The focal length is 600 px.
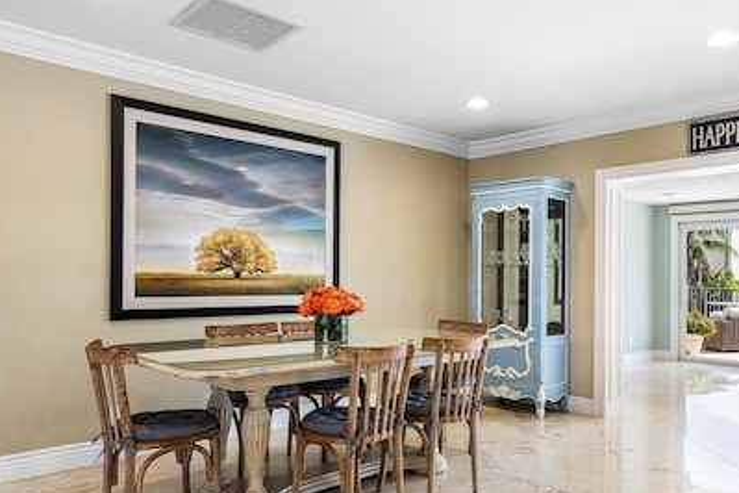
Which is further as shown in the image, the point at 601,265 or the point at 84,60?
the point at 601,265

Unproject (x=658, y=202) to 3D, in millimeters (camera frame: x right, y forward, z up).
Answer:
(4067, 8016, 617)

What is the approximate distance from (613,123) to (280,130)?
271cm

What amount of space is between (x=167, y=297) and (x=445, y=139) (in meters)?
2.94

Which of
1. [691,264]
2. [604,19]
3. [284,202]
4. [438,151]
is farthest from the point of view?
[691,264]

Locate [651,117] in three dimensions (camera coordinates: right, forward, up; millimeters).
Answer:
(2241, 4553, 1027)

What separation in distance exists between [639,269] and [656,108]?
4.18 metres

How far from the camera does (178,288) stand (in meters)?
4.31

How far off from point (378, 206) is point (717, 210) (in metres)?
5.07

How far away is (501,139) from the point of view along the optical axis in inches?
226

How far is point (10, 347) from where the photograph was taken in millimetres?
3748

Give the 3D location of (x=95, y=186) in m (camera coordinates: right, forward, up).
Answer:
(-1.66, 4.03, 0.37)

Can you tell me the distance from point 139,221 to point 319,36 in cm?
170

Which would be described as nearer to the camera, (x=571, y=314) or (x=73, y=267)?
(x=73, y=267)

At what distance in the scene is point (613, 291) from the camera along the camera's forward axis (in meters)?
4.98

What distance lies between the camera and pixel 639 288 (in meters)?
8.08

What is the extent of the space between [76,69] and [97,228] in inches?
38.1

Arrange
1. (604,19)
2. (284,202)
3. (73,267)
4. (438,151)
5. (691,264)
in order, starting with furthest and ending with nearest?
(691,264)
(438,151)
(284,202)
(73,267)
(604,19)

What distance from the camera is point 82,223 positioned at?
399cm

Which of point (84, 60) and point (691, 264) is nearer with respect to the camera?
point (84, 60)

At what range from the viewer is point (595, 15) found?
3.03 meters

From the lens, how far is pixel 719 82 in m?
3.86

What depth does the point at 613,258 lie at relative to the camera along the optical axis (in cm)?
503
